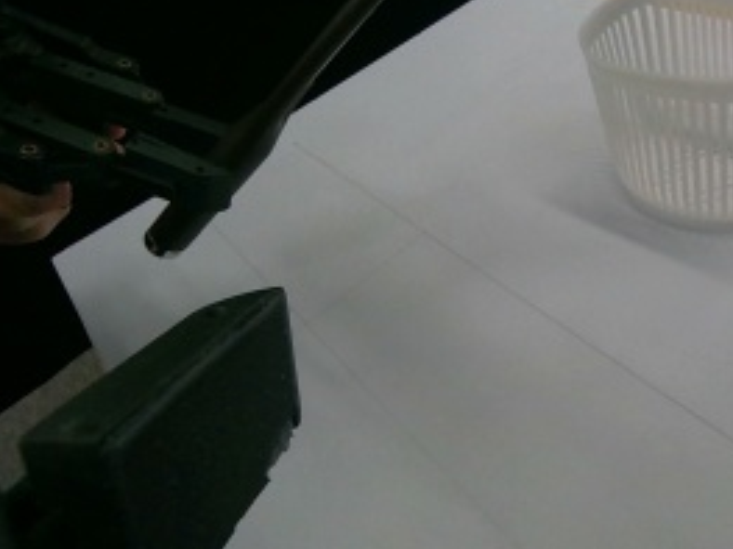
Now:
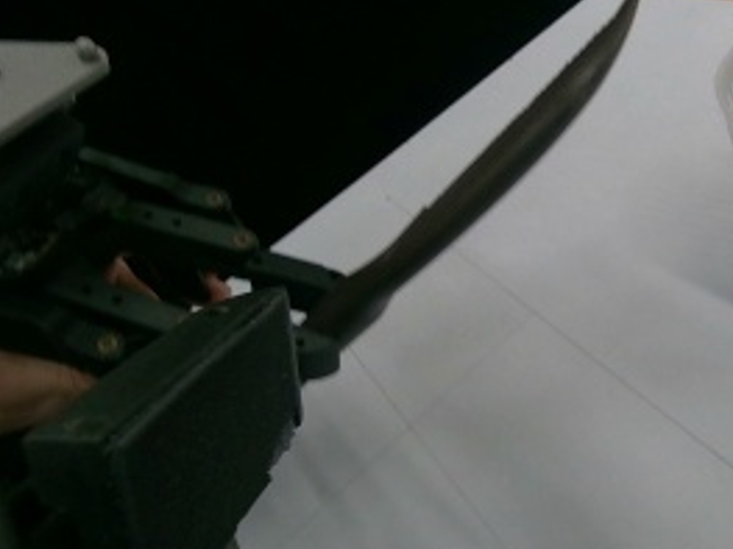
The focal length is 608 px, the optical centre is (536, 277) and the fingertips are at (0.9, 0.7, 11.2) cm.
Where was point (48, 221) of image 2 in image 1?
out of view
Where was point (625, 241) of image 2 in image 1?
[507, 177]
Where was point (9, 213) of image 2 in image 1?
out of view
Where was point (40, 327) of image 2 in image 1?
out of view
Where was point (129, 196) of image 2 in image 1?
[46, 48]
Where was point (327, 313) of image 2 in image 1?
[222, 152]
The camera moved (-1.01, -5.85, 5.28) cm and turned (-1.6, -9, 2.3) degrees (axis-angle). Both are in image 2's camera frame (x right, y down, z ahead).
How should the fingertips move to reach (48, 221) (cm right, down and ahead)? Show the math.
Match in image 1: out of view, so can't triangulate
Estimated depth ~ 19.7 cm
Right of the camera ~ -16.0 cm
Down from the camera ~ -1.8 cm
From the fingertips = (right, down, depth) - fingertips = (-16.0, -1.8, 19.7) - (0.9, 0.7, 11.2) = (-16.9, -2.5, 8.5) cm
Is that point where the fingertips would close? no
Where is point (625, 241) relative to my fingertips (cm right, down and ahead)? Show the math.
Match in image 1: (507, 177)
Lens distortion: small
Corrected for the turn = (507, 177) rotated by (1.6, 9, -2.3) degrees = (598, 158)
Shift in y = 158 - 241 = -83 px
Pixels from centre = 158 - 277 = -119 px
Depth = (focal length * move down - pixels from centre * move ahead) / shift = (608 * (-5.85) - (-119) * 5.28) / (-83) = (-3556.8 - (-628.32)) / (-83) = -2928.48 / (-83) = 35.3 cm
Right of the camera = (x - centre x) * depth / focal length = (625 - 536) * 35.3 / 608 = 5.2 cm
Down from the camera = (y - centre y) * depth / focal length = (241 - 277) * 35.3 / 608 = -2.1 cm
From the fingertips = (right, down, depth) - fingertips = (5.2, -2.1, 35.3) - (0.9, 0.7, 11.2) = (4.3, -2.8, 24.1) cm
Is that point where the fingertips would close? no
